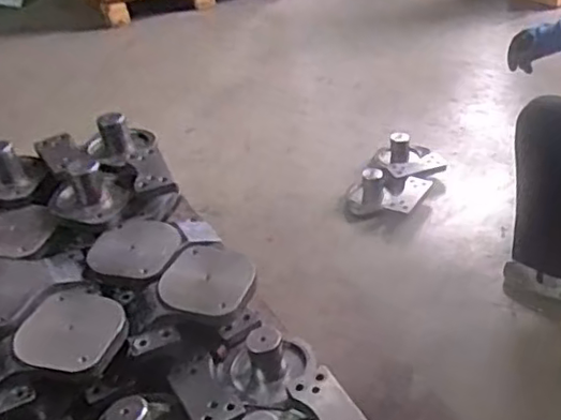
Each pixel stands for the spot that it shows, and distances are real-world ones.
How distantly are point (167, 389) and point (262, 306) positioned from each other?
0.208m

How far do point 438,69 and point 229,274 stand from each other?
1.487 meters

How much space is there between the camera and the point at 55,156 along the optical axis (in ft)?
4.356

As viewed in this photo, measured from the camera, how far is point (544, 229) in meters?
1.223

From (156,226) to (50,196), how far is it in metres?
0.242

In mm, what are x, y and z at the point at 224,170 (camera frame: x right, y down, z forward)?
(-133, -102, 1823)

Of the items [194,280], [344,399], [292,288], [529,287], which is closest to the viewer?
[344,399]

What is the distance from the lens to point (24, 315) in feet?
3.383

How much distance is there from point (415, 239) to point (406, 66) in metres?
1.007

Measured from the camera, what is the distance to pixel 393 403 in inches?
43.08

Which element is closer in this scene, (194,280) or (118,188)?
(194,280)

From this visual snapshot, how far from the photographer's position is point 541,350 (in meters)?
1.101

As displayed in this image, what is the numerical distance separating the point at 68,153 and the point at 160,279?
41.5cm

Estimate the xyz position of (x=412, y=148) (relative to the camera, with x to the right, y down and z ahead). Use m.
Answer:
(0.365, -0.169, 1.780)

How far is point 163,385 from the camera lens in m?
1.000

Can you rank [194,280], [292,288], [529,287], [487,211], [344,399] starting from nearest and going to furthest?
[344,399]
[194,280]
[529,287]
[292,288]
[487,211]

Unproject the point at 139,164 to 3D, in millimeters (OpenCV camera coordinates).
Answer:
(-238, -80, 1266)

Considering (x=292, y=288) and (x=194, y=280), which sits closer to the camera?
(x=194, y=280)

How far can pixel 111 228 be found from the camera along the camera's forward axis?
1.175 m

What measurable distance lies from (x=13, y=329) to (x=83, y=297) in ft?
0.314

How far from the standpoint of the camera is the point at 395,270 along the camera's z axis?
1.394 meters

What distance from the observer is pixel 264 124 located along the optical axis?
6.698 feet

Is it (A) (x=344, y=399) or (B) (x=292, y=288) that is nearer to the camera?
(A) (x=344, y=399)
